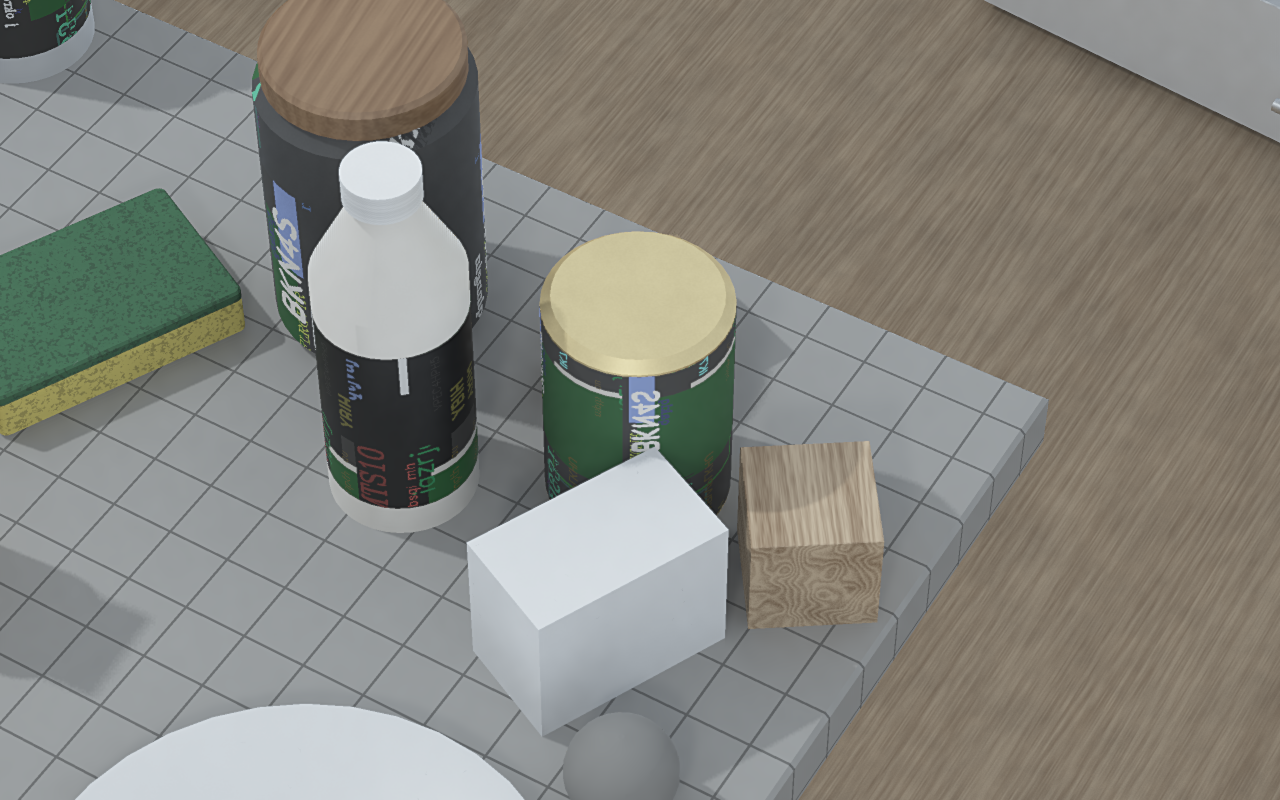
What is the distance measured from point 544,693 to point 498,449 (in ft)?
0.475

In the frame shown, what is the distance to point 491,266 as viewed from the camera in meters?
1.436

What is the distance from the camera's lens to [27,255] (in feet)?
4.613

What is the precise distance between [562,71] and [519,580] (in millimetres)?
1579

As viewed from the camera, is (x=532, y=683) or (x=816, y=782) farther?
(x=816, y=782)

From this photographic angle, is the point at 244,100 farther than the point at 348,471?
Yes

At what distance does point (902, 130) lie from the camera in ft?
8.986

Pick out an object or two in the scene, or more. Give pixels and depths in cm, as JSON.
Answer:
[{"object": "bottle", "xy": [394, 349], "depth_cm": 126.0}, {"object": "block", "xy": [598, 590], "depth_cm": 123.8}]

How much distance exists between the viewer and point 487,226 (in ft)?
4.764

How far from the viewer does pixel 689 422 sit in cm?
128.1

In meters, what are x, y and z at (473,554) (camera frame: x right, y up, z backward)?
(-0.061, -0.057, -1.252)

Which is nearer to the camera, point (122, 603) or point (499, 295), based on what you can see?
point (122, 603)

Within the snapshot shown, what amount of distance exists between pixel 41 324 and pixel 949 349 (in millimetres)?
1292

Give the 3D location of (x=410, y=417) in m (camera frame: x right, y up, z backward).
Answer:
(-0.087, -0.007, -1.290)

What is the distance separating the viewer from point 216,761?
1.252 metres

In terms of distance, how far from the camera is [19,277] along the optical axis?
4.586ft

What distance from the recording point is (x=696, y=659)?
1299 millimetres

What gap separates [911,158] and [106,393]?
1411mm
